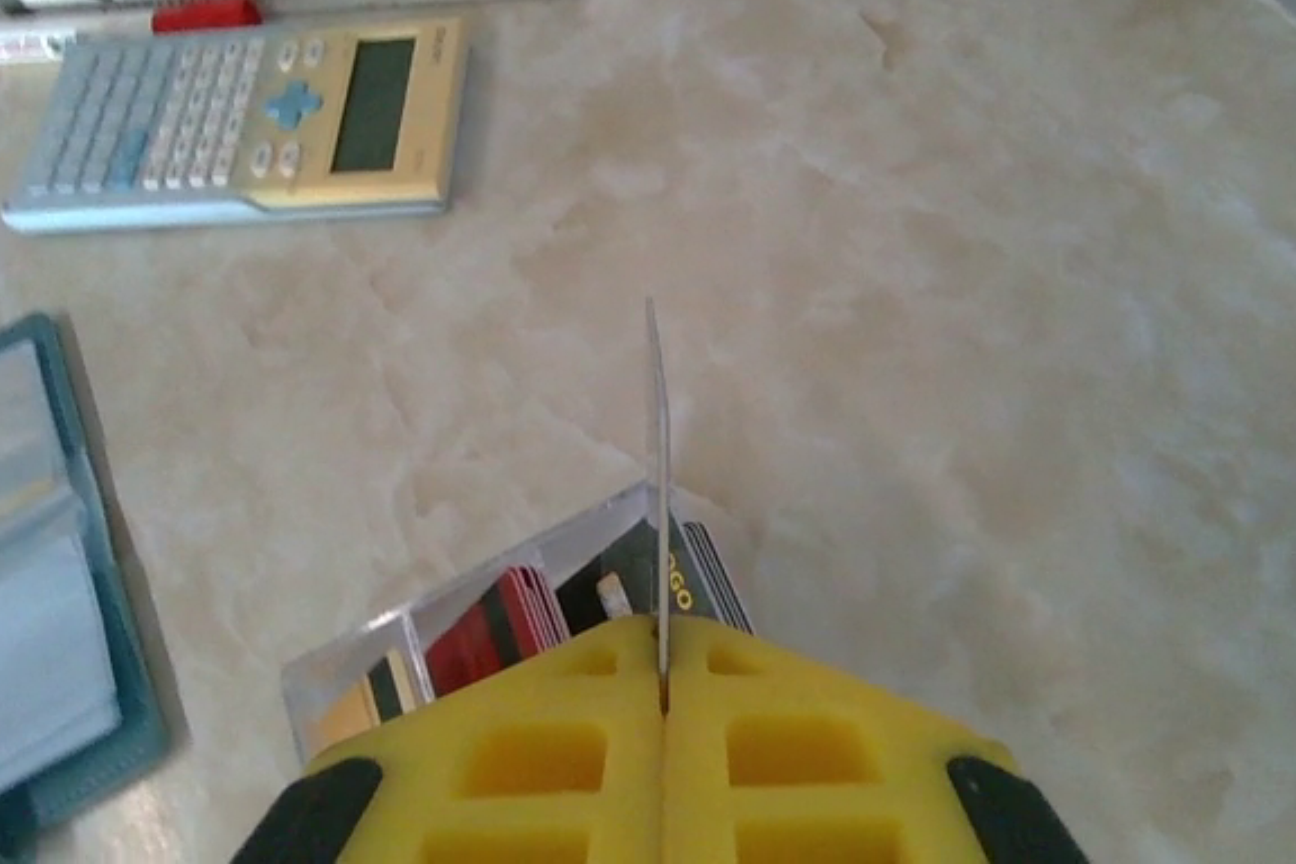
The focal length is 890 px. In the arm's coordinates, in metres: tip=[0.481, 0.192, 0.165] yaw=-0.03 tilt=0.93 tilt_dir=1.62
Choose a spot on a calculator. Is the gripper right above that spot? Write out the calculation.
Calculator: at (244, 122)
Where the gripper would land: (720, 740)
Offset right in the picture ≈ -0.158 m
Offset up in the picture ≈ 0.199 m
Picture right, in the arm's axes = (cos(yaw), sin(yaw)) = (cos(-0.03), sin(-0.03)) = (1.000, -0.030)
Picture up, in the arm's axes = (-sin(yaw), cos(yaw)) = (0.030, 1.000)
Move = offset right × picture right + offset up × picture up = -0.158 × (1.000, -0.030) + 0.199 × (0.030, 1.000) = (-0.152, 0.204) m
Target = tip + move = (0.481, 0.192) + (-0.152, 0.204) = (0.329, 0.396) m
Distance to move = √((-0.152)² + 0.204²) = 0.254 m
Lined up (within 0.02 m)? 0.254 ≥ 0.02, so no
